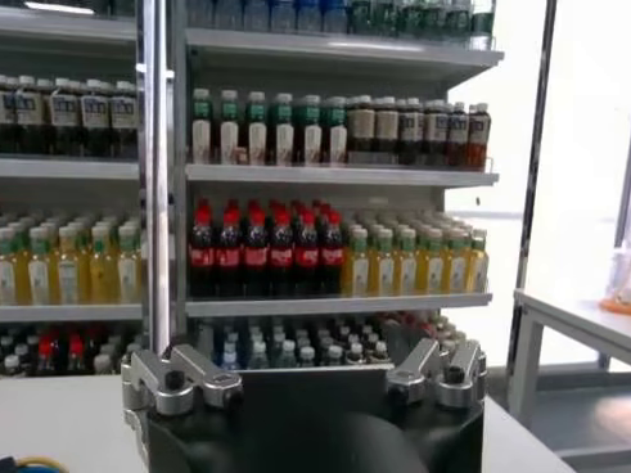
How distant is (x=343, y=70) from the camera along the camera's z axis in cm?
133.3

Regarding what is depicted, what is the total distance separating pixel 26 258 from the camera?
1028 millimetres

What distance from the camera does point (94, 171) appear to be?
101.7cm

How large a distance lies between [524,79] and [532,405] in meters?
1.29

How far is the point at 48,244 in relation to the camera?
103.2 centimetres

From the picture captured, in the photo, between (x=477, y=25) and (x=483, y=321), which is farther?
(x=483, y=321)

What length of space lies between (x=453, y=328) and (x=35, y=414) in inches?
47.29

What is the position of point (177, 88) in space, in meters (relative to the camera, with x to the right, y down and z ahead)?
(-0.331, -0.356, 1.005)

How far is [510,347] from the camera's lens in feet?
3.98

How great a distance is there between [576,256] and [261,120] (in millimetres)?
1734

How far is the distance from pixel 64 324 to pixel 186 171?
1.941 ft

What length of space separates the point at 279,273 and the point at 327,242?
0.509 ft

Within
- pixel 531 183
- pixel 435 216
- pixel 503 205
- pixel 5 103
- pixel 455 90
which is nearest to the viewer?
pixel 5 103

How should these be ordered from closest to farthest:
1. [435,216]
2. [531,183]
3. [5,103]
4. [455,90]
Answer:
[5,103]
[531,183]
[435,216]
[455,90]

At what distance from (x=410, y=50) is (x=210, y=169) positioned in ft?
2.10

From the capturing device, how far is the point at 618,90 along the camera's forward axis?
1989mm

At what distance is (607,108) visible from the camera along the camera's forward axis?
1990 millimetres

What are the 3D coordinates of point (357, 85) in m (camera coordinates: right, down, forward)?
(0.141, -0.509, 1.454)

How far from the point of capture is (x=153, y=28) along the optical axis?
36.59 inches

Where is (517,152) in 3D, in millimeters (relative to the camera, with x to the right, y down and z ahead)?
(836, -350, 1822)

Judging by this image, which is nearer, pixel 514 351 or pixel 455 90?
pixel 514 351

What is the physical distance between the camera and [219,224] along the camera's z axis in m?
1.13

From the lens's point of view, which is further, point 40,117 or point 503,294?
point 503,294
